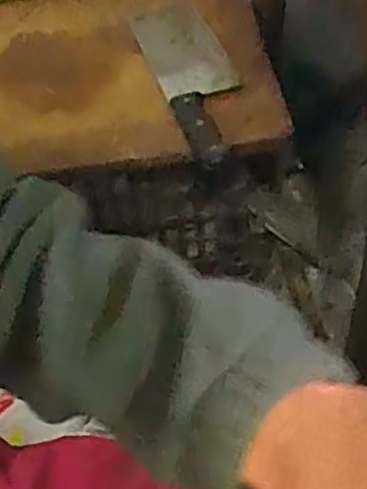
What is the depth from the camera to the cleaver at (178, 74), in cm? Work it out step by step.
Edges: (149, 11), (222, 158)
Real span across the line of sight: about 16.7 cm
Span in the image = sqrt((222 - 149)^2 + (158 - 11)^2) = 164 px
Focal length: about 720 px
Distance from the camera = focal length * real span / span in the image = 720 * 16.7 / 164 = 73.3 cm
